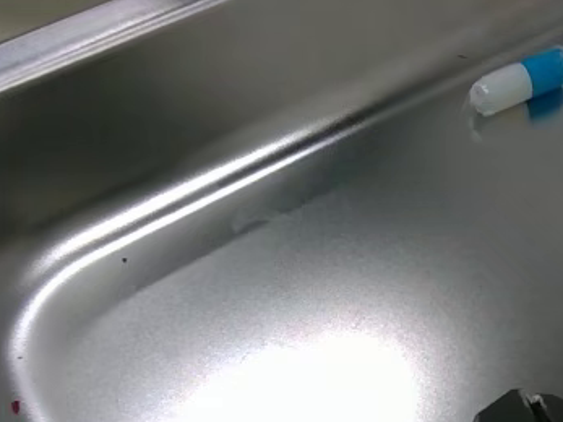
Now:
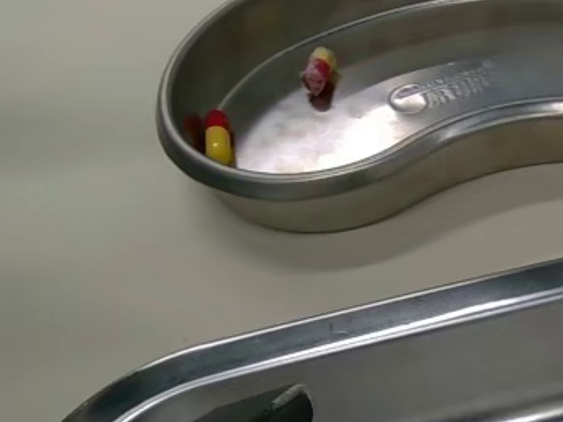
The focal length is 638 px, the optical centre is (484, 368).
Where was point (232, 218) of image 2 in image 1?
out of view
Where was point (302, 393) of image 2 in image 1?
on the gripper
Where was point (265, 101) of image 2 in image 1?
out of view
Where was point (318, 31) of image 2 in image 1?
out of view
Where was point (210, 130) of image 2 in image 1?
out of view
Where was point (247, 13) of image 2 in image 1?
out of view
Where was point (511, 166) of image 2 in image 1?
out of view
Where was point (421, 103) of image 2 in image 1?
out of view
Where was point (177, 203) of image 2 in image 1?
out of view
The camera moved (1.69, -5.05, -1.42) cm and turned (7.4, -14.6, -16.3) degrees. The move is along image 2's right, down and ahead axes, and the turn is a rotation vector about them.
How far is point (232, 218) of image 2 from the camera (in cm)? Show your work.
In image 1: out of view, so can't triangulate
Depth by eye: about 20.0 cm
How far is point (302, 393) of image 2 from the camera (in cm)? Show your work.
In image 1: it moves with the camera, so can't triangulate
Depth by eye: about 9.8 cm
